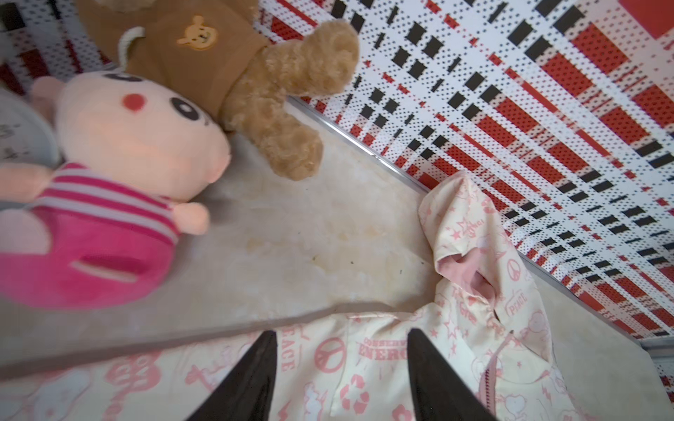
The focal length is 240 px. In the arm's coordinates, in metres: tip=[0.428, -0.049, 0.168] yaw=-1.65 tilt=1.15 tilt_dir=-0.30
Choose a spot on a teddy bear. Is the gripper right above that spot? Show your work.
Teddy bear: at (87, 244)
Going straight down, the gripper lands at: (261, 370)
Error right in the picture ≈ -0.128 m
Error up in the picture ≈ 0.053 m
Picture right, in the arm's axes = (cos(yaw), sin(yaw)) = (cos(-1.65), sin(-1.65)) = (-0.079, -0.997)
Picture up, in the arm's axes = (-sin(yaw), cos(yaw)) = (0.997, -0.079)
Move = error right * picture right + error up * picture up = -0.128 * (-0.079, -0.997) + 0.053 * (0.997, -0.079) = (0.063, 0.123) m
Goal = tip + move = (0.428, -0.049) + (0.063, 0.123) = (0.491, 0.074) m
Distance to move = sqrt(0.063^2 + 0.123^2) = 0.138 m
Lined up (within 0.02 m)? 0.138 >= 0.02, so no
